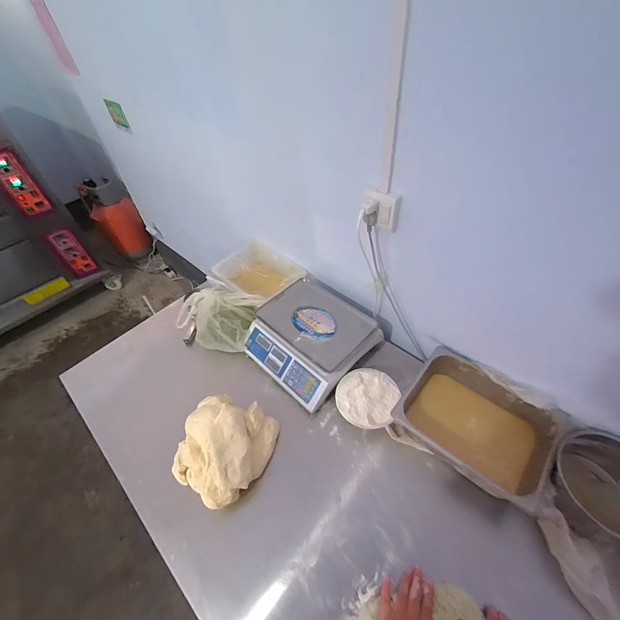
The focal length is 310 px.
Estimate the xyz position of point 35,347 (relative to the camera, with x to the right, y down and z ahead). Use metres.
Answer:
(-1.955, 0.266, 2.175)

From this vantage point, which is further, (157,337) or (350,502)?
(157,337)

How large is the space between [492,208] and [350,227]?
37.7cm

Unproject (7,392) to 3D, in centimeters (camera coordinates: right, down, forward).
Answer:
(-191.9, 52.5, 194.2)

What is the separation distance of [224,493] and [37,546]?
129.3 centimetres

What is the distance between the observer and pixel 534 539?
63.7 cm

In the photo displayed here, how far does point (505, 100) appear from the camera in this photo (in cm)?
40.7

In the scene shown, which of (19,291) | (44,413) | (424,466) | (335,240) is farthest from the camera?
(19,291)

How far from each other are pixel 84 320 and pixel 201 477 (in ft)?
7.110

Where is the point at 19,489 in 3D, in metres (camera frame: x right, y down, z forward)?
(-1.440, 0.890, 1.514)

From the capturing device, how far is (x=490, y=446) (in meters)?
0.747

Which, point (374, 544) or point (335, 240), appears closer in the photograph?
point (374, 544)

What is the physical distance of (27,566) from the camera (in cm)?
126.7

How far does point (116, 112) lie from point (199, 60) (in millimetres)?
902

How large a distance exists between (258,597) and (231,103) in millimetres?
1280

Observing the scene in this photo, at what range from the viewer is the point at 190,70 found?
1005 millimetres

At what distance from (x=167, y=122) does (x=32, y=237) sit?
1410mm

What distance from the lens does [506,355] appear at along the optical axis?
74.7 cm

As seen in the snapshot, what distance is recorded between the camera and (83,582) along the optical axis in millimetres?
1259

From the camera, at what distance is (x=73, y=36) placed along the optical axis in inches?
56.09

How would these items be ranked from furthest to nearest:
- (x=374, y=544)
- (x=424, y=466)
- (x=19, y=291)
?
(x=19, y=291), (x=424, y=466), (x=374, y=544)

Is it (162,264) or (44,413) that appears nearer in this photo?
(44,413)

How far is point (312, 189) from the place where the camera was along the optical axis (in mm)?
881
